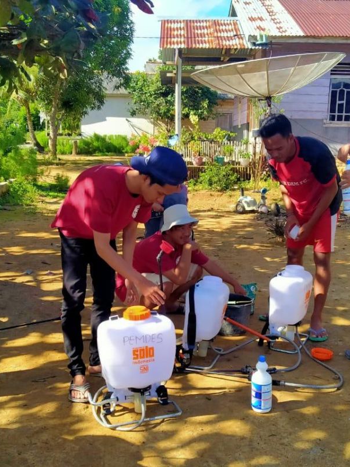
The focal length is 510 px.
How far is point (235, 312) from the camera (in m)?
3.939
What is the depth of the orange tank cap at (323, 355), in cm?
351.8
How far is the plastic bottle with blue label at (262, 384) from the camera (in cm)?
279.9
